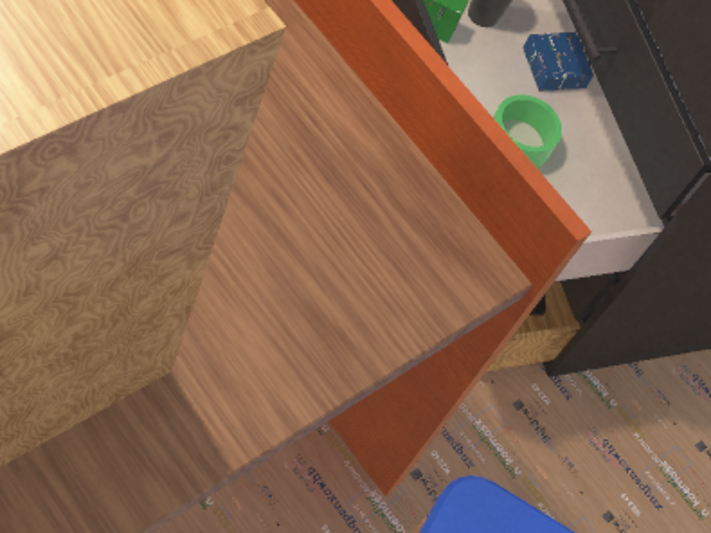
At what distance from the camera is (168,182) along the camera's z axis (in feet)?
3.237

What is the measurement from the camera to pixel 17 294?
980 mm

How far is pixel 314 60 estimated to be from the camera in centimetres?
156.2

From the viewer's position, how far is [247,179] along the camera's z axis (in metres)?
1.466

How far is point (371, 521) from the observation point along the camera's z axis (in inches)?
77.57

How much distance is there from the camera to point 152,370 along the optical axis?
51.24 inches
